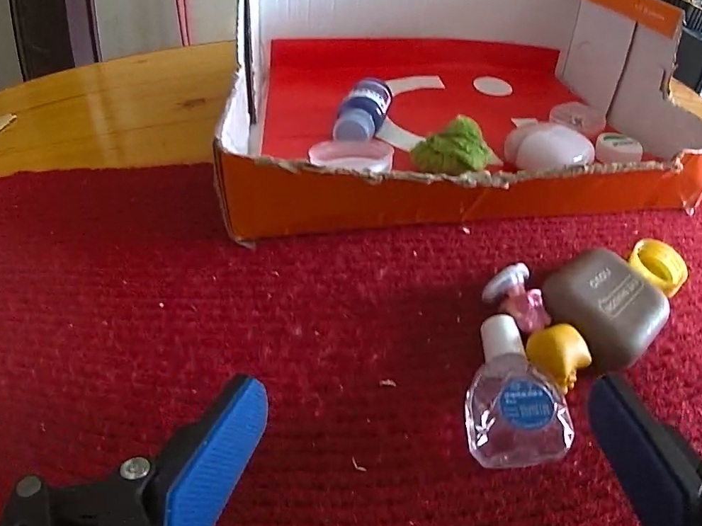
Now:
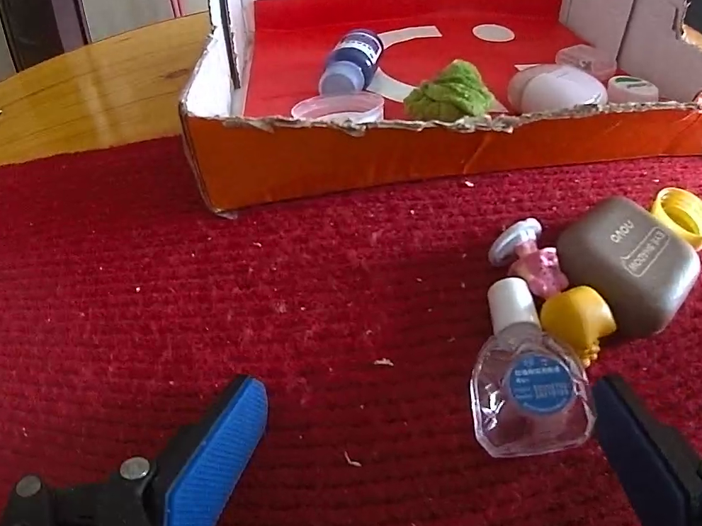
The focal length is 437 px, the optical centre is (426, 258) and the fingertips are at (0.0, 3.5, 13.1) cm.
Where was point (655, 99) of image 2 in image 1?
[638, 158]
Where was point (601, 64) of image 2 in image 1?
[591, 122]
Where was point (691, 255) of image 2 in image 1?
[662, 301]
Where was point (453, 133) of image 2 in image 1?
[457, 187]
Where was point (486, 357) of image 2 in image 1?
[479, 381]
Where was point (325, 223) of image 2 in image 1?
[337, 258]
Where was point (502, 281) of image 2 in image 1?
[493, 317]
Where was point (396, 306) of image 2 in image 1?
[399, 335]
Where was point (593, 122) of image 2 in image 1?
[580, 181]
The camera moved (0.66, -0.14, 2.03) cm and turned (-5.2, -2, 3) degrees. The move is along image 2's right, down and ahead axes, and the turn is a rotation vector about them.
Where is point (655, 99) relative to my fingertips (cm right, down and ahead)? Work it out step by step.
Match in image 1: (638, 158)
Lens distortion: too large to triangulate
Estimated depth ≈ 21.7 cm
Right of the camera ≈ 13.3 cm
Down from the camera ≈ -9.3 cm
From the fingertips = (right, down, depth) − fingertips = (13.3, -9.3, 21.7) − (0.0, 3.5, 13.1) = (13.3, -12.8, 8.6) cm
Is that point where the fingertips would close? no
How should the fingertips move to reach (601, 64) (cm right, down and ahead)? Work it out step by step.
Match in image 1: (591, 122)
Lens distortion: too large to triangulate
Estimated depth ≈ 25.4 cm
Right of the camera ≈ 11.6 cm
Down from the camera ≈ -13.0 cm
From the fingertips = (right, down, depth) − fingertips = (11.6, -13.0, 25.4) − (0.0, 3.5, 13.1) = (11.6, -16.5, 12.3) cm
Is that point where the fingertips would close? no
